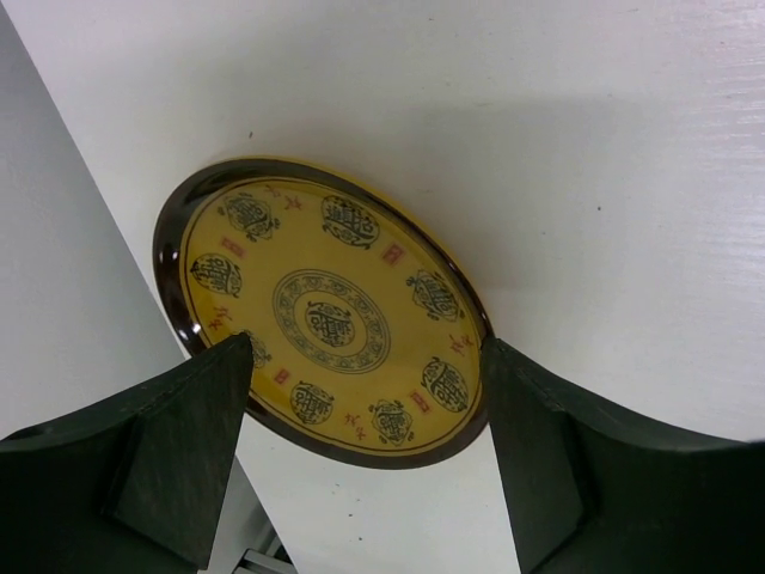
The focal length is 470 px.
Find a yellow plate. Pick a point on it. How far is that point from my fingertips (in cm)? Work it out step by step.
Where the fingertips would meet: pixel (365, 346), depth ≈ 14.9 cm
Yellow plate: pixel (367, 325), depth ≈ 19.0 cm
Forward = object depth - fingertip depth = 19.0 - 14.9 = 4.1 cm
Right of the fingertips ≈ -0.1 cm
Down from the fingertips ≈ -0.3 cm
Distance = √(forward² + right² + down²) = √(4.1² + (-0.1)² + (-0.3)²) = 4.1 cm
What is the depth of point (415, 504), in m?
0.26
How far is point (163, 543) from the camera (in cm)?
9.0
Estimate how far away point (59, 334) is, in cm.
28.2
